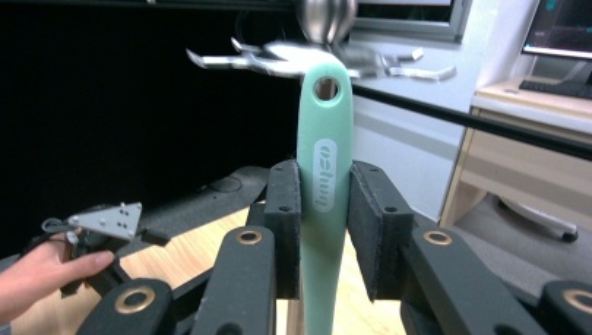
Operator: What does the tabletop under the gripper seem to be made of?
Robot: Light wood or wood laminate
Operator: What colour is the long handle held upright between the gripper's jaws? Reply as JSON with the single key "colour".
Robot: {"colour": "mint green"}
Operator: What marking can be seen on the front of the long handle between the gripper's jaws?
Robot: It has pale lettering inside a rounded, pill-shaped panel.
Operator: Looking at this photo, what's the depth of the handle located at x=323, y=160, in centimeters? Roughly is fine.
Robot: 10
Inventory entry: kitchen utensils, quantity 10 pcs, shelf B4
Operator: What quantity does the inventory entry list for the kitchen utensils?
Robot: 10 pcs
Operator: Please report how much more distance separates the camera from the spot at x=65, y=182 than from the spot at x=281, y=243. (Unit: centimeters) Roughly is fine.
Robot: 121
